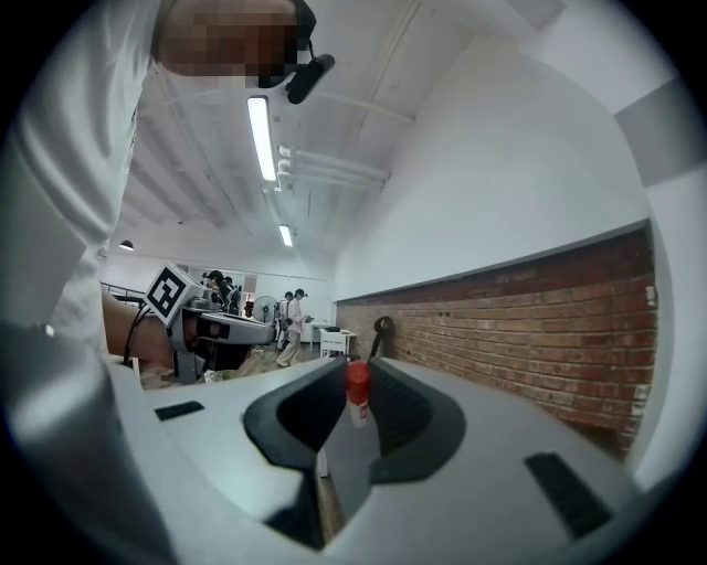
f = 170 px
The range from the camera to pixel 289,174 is 1.76 metres.
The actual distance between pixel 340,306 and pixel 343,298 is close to 0.95 metres.
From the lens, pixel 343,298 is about 3.66 metres away.
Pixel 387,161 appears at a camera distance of 1.90 metres.
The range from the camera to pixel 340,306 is 4.55 metres.
